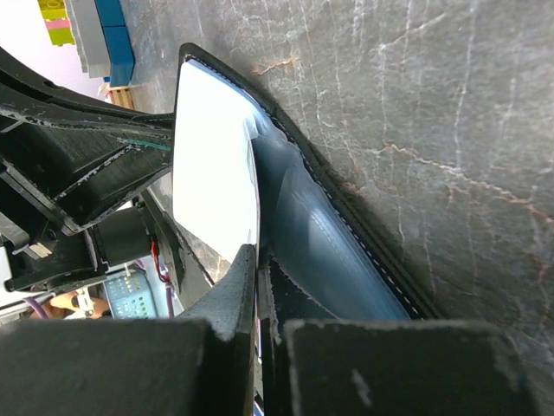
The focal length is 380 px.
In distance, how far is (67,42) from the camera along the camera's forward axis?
442 mm

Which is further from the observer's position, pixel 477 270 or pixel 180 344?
pixel 477 270

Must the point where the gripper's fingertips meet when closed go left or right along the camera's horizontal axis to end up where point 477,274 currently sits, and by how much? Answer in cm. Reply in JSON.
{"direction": "right", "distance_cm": 5.0}

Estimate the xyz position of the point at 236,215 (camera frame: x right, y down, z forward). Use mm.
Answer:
(-18, 3, 166)

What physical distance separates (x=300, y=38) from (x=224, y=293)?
0.249 feet

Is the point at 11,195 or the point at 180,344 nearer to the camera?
the point at 180,344

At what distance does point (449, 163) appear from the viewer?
78 millimetres

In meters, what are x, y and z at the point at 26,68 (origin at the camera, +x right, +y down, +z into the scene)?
(-0.128, -0.071, 0.184)

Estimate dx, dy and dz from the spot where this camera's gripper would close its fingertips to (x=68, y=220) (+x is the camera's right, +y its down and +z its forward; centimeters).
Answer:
(-10.3, -1.1, 4.4)

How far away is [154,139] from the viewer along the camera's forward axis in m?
0.193

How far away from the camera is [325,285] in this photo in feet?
0.399

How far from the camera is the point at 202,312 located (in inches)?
3.22

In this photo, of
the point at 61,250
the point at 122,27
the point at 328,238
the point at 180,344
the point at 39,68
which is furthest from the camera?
the point at 39,68

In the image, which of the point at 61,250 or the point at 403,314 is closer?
the point at 403,314

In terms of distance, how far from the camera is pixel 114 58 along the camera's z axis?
1.046 ft

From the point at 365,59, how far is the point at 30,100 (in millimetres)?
158

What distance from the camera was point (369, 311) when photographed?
106mm

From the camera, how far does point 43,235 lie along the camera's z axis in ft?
0.607

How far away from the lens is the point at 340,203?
0.111 metres

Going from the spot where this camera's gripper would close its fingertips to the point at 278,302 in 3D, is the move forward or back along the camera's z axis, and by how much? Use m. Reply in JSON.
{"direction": "back", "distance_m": 0.061}

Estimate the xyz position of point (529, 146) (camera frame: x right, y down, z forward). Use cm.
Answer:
(4.2, -1.0, 6.4)

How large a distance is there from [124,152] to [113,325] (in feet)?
0.580

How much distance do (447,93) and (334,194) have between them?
45 mm

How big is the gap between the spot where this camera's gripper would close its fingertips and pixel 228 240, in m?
0.031

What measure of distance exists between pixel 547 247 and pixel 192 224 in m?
0.163

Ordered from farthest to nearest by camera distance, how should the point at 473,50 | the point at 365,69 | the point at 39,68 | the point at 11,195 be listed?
1. the point at 39,68
2. the point at 11,195
3. the point at 365,69
4. the point at 473,50

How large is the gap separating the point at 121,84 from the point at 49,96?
0.210 m
